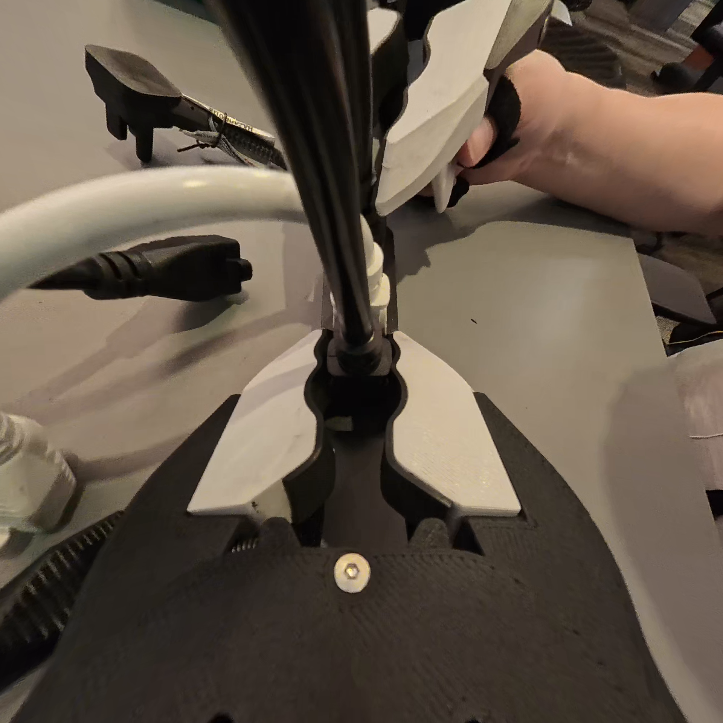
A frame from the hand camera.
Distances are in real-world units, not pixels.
Now find how far pixel (x=564, y=513) is from pixel (x=50, y=645).
6.1in.
How far is pixel (x=564, y=513) from where the picture was taken?
2.4in.
Please tell me the depth of pixel (x=50, y=645) as seen from the camera.
3.8in.
How far back from the lens is pixel (x=206, y=340)?
6.2in.
how far pixel (x=477, y=450) from pixel (x=488, y=44)
5.4in.
